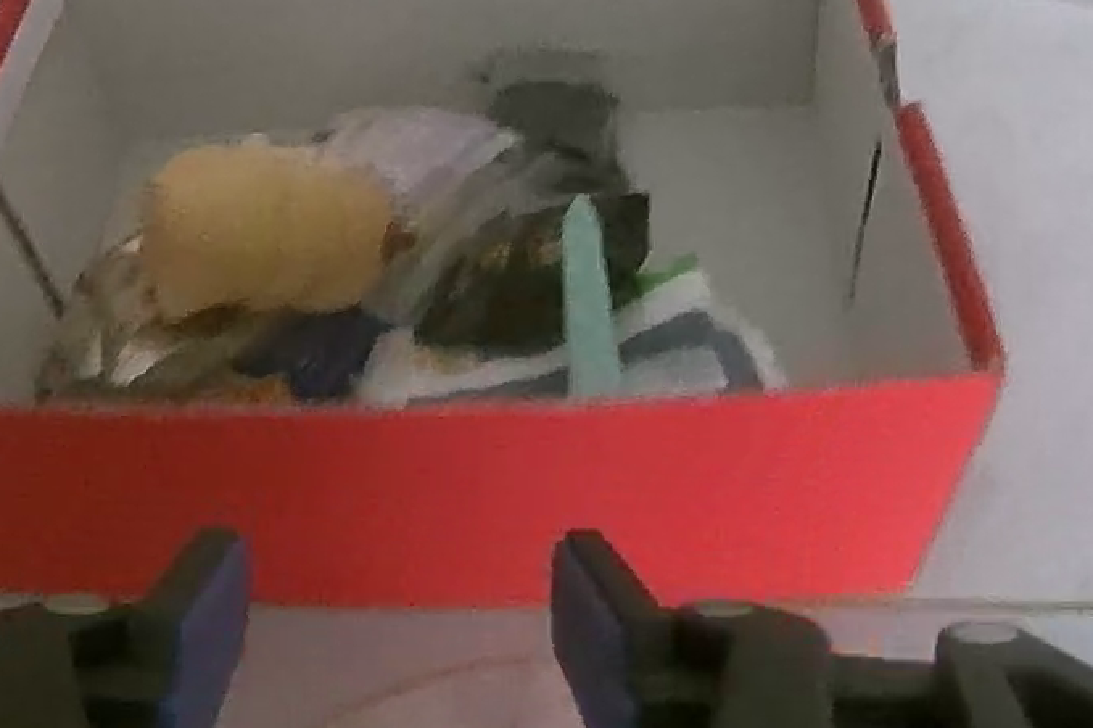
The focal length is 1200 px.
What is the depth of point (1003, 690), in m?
0.077
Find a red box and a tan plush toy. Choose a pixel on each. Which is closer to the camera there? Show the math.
Red box: at (730, 0), depth: about 40.7 cm
Tan plush toy: at (247, 226), depth: about 32.2 cm
Depths: 32.2 < 40.7
Closer: tan plush toy
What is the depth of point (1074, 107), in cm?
42.1
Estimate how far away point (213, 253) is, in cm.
32.1
